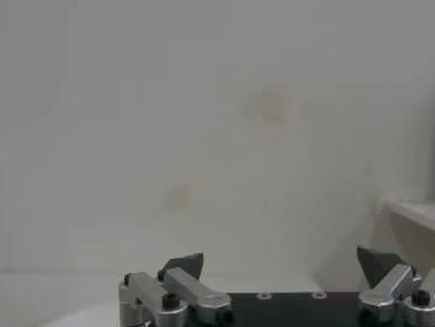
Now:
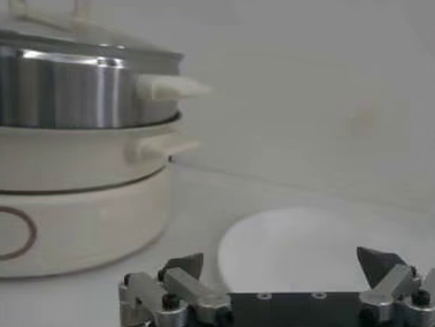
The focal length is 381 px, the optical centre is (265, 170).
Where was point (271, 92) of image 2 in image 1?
[79, 177]
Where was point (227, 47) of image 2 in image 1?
[23, 134]
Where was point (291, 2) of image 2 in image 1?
[90, 86]
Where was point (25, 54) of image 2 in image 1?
out of view
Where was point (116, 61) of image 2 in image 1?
out of view
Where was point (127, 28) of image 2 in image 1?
out of view
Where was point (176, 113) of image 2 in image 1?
out of view
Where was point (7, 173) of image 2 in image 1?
out of view
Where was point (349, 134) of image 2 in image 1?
[167, 210]
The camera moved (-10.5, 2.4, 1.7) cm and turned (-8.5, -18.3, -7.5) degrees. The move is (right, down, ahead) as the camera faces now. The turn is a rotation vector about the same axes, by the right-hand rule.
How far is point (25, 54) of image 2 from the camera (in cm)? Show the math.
Match in image 1: out of view, so can't triangulate
Depth ~ 29.3 cm
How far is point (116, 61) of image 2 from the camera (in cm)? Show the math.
Match in image 1: out of view, so can't triangulate
Depth ~ 33.5 cm
